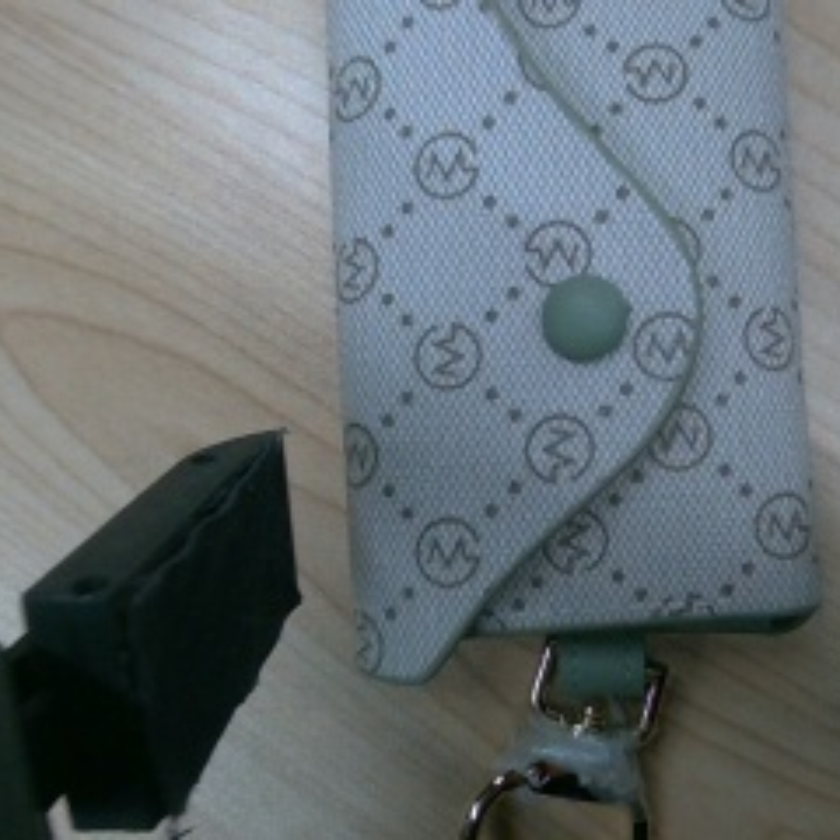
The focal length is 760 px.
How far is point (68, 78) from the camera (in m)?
0.124
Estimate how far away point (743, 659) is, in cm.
11.7
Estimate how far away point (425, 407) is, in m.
0.096
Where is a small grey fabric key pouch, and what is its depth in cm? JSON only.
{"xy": [575, 330], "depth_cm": 9.3}
